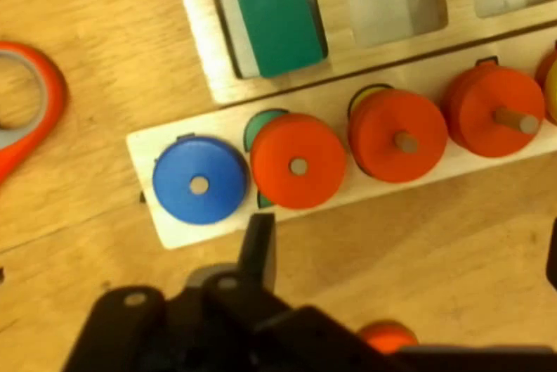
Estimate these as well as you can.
The blue disc — how wide is it in reality? Tell me briefly.
That'd be about 38 millimetres.
What's the z-distance of the green block from the camera? Tell me briefly.
Maybe 184 millimetres.
Determine the distance from the blue disc located at (x=199, y=208) to the pale pegged board located at (x=178, y=233). Tell me briefly.
Looks like 21 millimetres.
